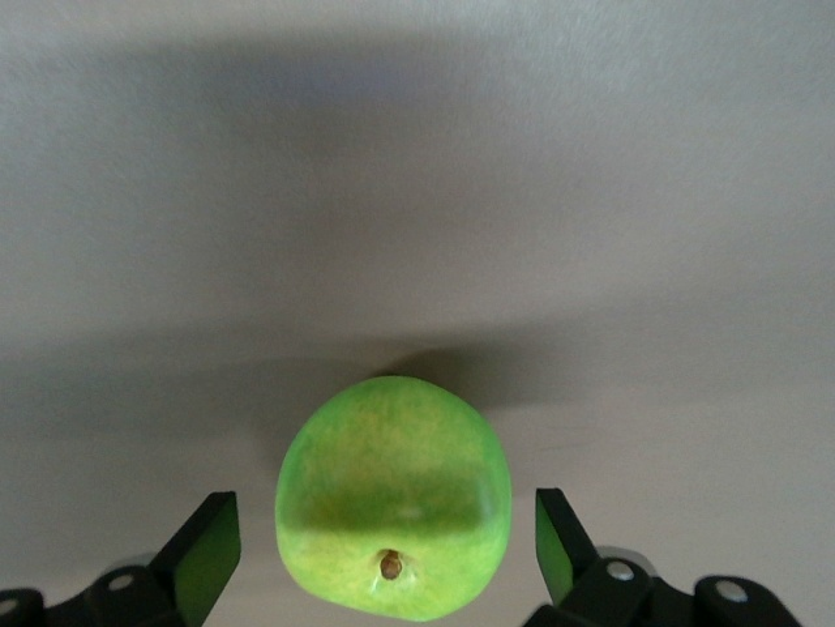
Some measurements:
Question: From the wrist cam's point of view, where is the apple relative to the gripper's aim, horizontally and vertically in cm? Reply in plain English.
Answer: The move is 0 cm to the right and 1 cm up.

Question: For this image, determine the depth of the apple. I need it in cm. Reply in plain English.
Answer: Close to 14 cm.

